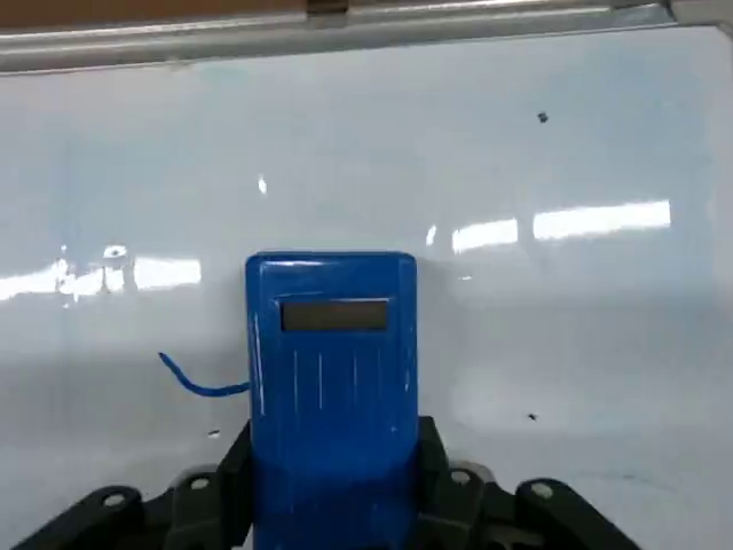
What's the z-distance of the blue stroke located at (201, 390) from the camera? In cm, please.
16.7cm
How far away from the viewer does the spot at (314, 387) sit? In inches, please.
4.9in
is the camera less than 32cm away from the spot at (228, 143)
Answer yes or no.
Yes
